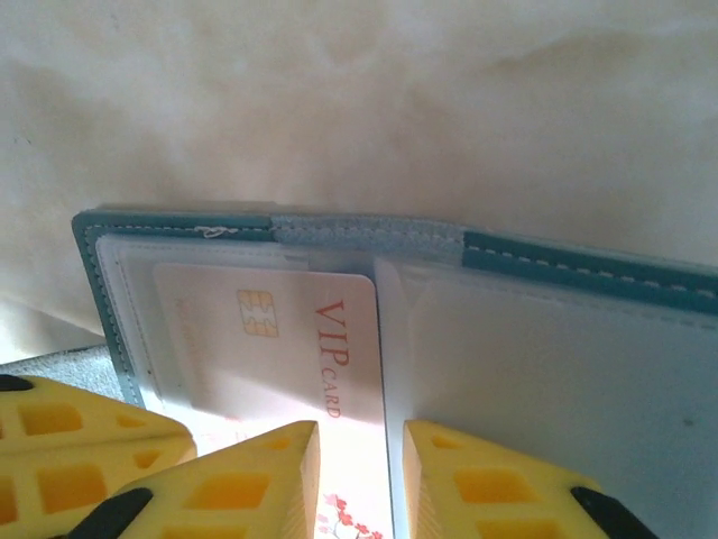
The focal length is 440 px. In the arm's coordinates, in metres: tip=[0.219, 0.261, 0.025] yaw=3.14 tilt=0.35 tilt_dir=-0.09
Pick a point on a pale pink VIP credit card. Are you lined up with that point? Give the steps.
Pale pink VIP credit card: pixel (275, 347)
Spot straight below the gripper: (372, 419)
Error right in the image ~ -0.024 m
Error up in the image ~ 0.014 m
Image right, in the arm's axes = (cos(yaw), sin(yaw)) = (cos(3.14), sin(3.14)) = (-1.000, 0.002)
Image up, in the arm's axes = (-sin(yaw), cos(yaw)) = (-0.002, -1.000)
Move = error right * image right + error up * image up = -0.024 * (-1.000, 0.002) + 0.014 * (-0.002, -1.000) = (0.024, -0.014) m
New position = tip + move = (0.219, 0.261) + (0.024, -0.014) = (0.243, 0.247) m
Length of the move = sqrt(0.024**2 + (-0.014)**2) = 0.028 m
Lined up (within 0.02 m)? 0.028 >= 0.02, so no
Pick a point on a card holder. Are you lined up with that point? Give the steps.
Card holder: pixel (572, 356)
Spot straight below the gripper: (372, 419)
Error right in the image ~ 0.037 m
Error up in the image ~ 0.026 m
Image right, in the arm's axes = (cos(yaw), sin(yaw)) = (cos(3.14), sin(3.14)) = (-1.000, 0.002)
Image up, in the arm's axes = (-sin(yaw), cos(yaw)) = (-0.002, -1.000)
Move = error right * image right + error up * image up = 0.037 * (-1.000, 0.002) + 0.026 * (-0.002, -1.000) = (-0.037, -0.026) m
New position = tip + move = (0.219, 0.261) + (-0.037, -0.026) = (0.182, 0.235) m
Length of the move = sqrt((-0.037)**2 + (-0.026)**2) = 0.045 m
Lined up (within 0.02 m)? 0.045 >= 0.02, so no
